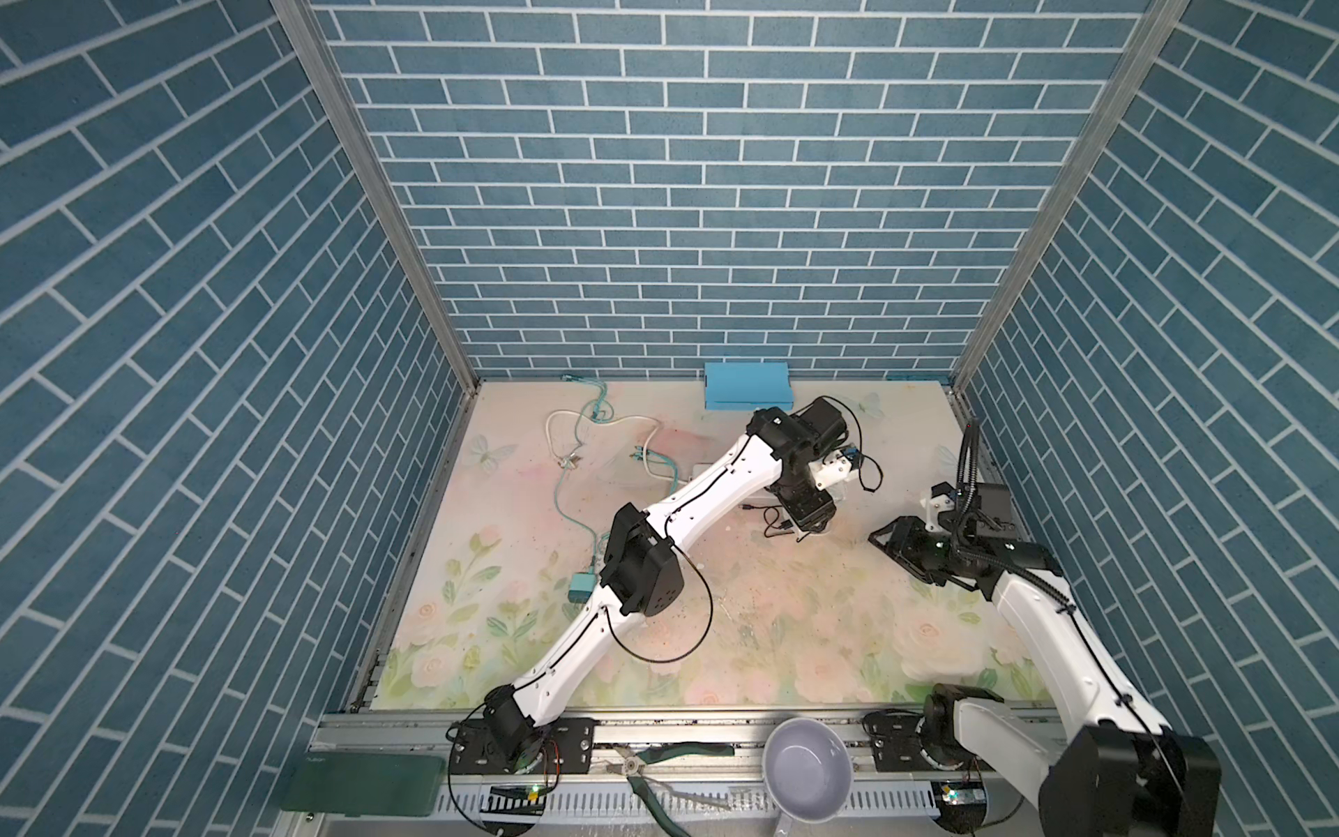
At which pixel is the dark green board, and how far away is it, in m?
(352, 783), 0.695 m
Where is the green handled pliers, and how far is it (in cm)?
(631, 764), 72.5 cm
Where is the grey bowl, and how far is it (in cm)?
(807, 765), 73.1 cm
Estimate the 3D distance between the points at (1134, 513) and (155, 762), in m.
1.27
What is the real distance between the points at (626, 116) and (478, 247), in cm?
39.3
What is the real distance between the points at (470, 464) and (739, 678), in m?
0.69
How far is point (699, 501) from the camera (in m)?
0.61
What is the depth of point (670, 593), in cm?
63.5
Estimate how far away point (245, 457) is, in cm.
64.0
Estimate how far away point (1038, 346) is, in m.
1.00
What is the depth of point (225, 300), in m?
0.61
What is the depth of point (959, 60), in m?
0.77
